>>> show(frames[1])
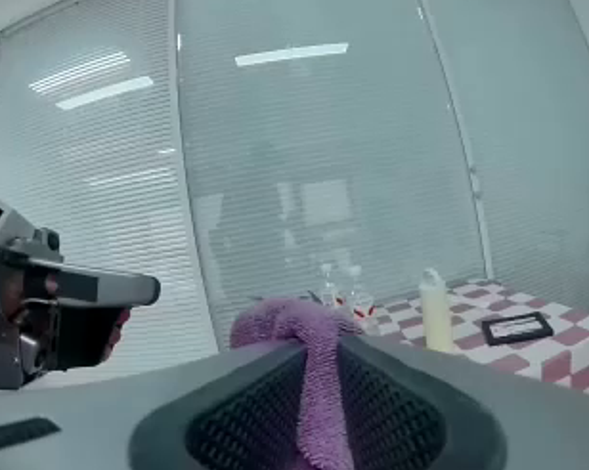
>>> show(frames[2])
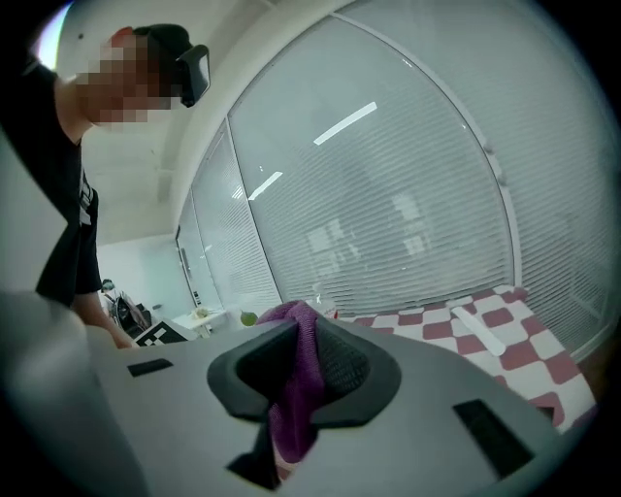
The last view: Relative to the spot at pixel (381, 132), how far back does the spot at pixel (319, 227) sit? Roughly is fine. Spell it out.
Twenty-two centimetres.
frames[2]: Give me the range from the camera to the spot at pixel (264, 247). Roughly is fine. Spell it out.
Eighty-eight centimetres.
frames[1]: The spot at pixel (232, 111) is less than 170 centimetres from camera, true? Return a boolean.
True
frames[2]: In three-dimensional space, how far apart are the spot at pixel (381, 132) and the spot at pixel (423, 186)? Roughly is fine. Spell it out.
Twenty-five centimetres.
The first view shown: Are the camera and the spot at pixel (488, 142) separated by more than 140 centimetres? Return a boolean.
False
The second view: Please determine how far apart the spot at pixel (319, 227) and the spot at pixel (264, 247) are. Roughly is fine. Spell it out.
Forty-one centimetres.
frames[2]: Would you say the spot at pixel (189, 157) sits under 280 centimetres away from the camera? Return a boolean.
True
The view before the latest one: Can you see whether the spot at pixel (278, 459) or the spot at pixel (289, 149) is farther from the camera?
The spot at pixel (289, 149).
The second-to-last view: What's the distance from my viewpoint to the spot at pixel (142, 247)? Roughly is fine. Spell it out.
One hundred four centimetres.
